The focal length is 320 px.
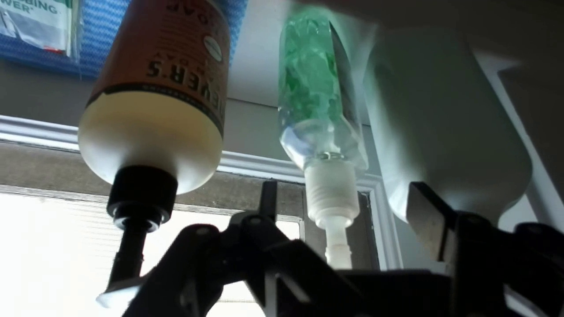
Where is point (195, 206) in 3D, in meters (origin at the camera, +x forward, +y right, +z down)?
(0.357, -0.098, 0.051)

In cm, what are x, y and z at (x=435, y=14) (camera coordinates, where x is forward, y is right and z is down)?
(24.7, 11.5, -11.2)

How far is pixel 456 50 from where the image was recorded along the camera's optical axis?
0.22 metres

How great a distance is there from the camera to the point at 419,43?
0.22 metres

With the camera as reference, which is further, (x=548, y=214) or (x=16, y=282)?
(x=16, y=282)

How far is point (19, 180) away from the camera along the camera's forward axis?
31.6 centimetres

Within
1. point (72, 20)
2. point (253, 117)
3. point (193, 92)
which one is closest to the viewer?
point (193, 92)

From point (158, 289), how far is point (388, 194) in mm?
153

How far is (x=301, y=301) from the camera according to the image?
0.08 m

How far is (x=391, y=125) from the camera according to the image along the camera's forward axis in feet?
0.66

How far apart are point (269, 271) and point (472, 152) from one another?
134 mm

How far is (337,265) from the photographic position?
151mm

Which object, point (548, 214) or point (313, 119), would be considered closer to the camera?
point (313, 119)

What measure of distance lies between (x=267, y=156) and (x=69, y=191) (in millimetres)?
214

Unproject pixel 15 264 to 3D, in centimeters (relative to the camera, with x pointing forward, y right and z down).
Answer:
(30.8, -25.6, 9.9)

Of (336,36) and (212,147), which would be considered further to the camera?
(336,36)

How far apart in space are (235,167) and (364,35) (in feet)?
0.48

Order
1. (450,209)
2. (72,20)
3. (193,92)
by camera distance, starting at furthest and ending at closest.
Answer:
(72,20) → (193,92) → (450,209)

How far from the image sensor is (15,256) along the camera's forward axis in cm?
31.0

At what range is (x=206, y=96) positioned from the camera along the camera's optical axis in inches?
6.33

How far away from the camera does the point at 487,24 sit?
264mm

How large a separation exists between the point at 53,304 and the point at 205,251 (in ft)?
0.96

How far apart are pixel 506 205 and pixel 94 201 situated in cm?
35.9
